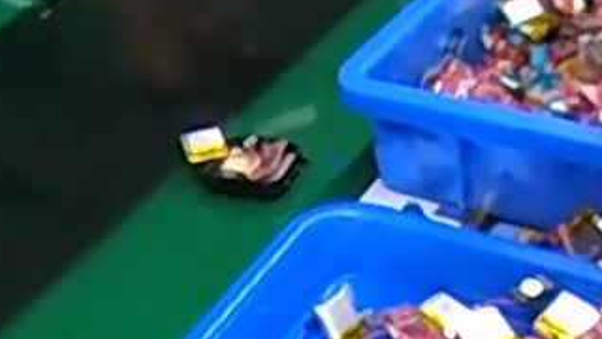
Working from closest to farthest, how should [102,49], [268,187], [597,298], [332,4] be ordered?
1. [597,298]
2. [268,187]
3. [332,4]
4. [102,49]

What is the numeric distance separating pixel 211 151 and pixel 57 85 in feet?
3.648

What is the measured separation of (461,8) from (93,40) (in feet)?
3.197

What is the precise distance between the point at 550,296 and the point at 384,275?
0.236 ft

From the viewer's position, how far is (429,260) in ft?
1.619

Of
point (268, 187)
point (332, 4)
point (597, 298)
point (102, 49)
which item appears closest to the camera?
point (597, 298)

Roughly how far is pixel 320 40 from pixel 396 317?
972mm

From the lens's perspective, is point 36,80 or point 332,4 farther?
point 36,80

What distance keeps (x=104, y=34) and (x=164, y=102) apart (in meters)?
0.116

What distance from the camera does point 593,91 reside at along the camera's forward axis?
21.43 inches

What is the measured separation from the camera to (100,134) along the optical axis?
1.682 meters

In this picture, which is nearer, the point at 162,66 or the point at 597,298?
the point at 597,298

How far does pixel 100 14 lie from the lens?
149.1cm

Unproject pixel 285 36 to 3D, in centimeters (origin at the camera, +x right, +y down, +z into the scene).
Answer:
(-1.9, -15.8, 143.8)

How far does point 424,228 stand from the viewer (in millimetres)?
494

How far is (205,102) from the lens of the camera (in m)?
1.524

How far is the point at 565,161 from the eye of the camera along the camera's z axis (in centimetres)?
48.3

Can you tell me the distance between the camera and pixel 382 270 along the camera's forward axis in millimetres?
500

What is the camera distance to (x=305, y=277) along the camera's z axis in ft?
1.659

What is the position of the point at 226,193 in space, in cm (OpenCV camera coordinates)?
(-3.6, 1.1, 58.0)

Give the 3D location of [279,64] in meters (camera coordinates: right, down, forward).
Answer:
(-0.026, -0.127, 1.464)

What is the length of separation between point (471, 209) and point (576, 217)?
0.166ft

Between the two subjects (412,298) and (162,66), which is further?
(162,66)
